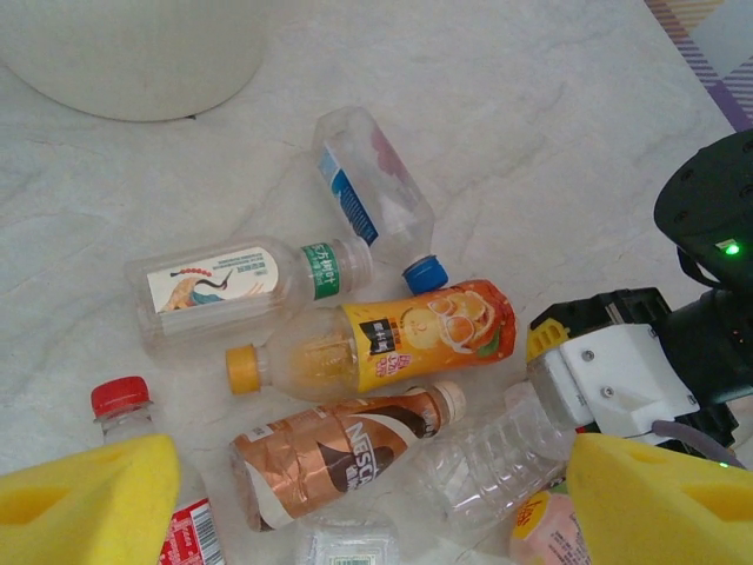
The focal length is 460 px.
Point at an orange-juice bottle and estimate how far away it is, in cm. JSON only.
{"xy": [333, 353], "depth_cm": 30.0}
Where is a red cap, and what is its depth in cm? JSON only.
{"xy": [115, 394], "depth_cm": 26.2}
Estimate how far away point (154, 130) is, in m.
0.376
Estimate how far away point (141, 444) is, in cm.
8.3
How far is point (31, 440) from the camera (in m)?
0.280
